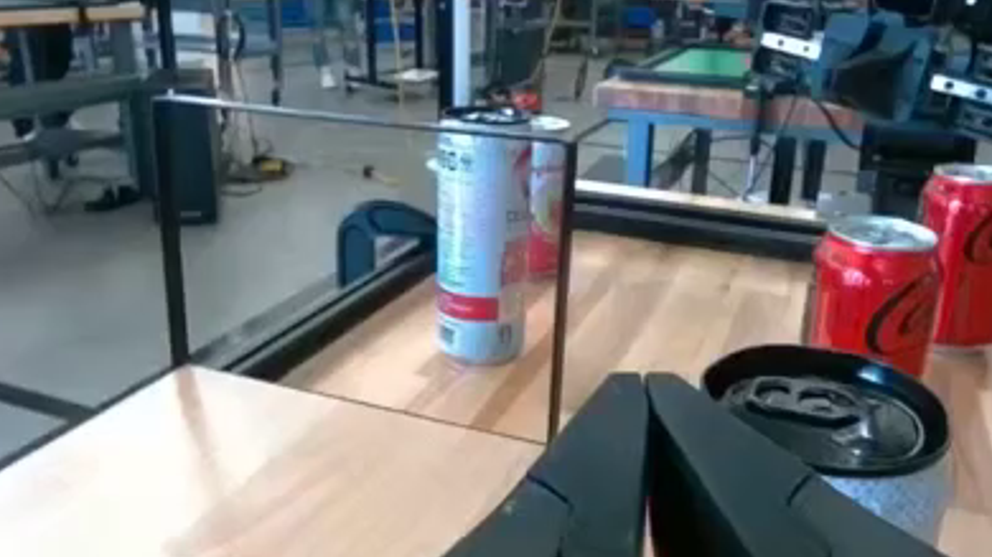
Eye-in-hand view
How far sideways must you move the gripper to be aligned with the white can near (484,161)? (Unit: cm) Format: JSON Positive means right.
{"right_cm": -6.3}
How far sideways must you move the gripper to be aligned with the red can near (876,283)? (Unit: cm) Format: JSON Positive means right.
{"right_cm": 13.6}
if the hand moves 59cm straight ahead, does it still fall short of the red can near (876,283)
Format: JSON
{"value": false}
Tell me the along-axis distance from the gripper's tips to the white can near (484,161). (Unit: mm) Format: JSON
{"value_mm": 377}
